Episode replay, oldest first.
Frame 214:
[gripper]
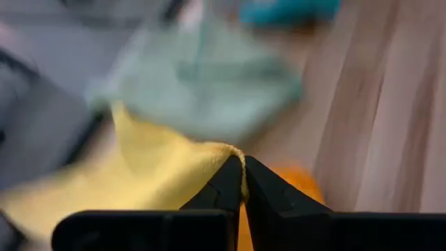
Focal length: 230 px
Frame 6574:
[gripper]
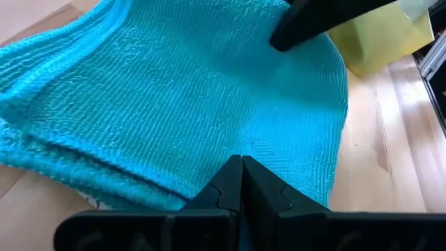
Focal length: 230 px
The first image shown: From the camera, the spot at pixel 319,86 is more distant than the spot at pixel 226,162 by 19.0 cm.
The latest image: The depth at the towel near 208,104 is 12.4 cm.
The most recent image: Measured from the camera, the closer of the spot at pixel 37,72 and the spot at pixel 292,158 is the spot at pixel 37,72.
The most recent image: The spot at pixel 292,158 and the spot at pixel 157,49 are 9.5 cm apart.
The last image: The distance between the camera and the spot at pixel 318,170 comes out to 12.7 cm.
